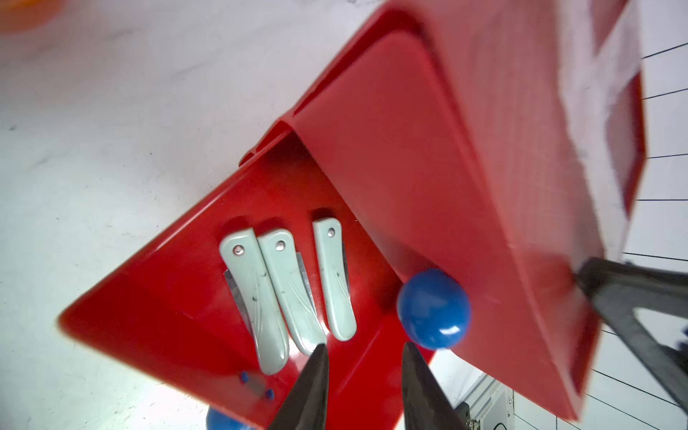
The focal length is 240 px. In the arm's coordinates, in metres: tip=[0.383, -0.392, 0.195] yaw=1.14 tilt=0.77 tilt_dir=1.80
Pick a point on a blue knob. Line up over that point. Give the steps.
Blue knob: at (433, 309)
Going straight down, the gripper lands at: (277, 292)
Offset right in the image ≈ 0.025 m
Offset up in the image ≈ 0.016 m, after correcting for the viewing angle (in raw pixels, the point is below the landing spot)
Image right, in the arm's axes = (cos(yaw), sin(yaw)) = (cos(1.14), sin(1.14)) = (0.418, 0.909)
Image up, in the arm's axes = (-sin(yaw), cos(yaw)) = (-0.909, 0.418)
Move = offset right × image right + offset up × image up = 0.025 × (0.418, 0.909) + 0.016 × (-0.909, 0.418) = (-0.004, 0.029) m
Target = tip + move = (0.383, -0.392) + (-0.004, 0.029) = (0.379, -0.363) m
Length of the move = √((-0.004)² + 0.029²) = 0.029 m
Lined up to begin with (within 0.02 m)? 0.029 ≥ 0.02, so no
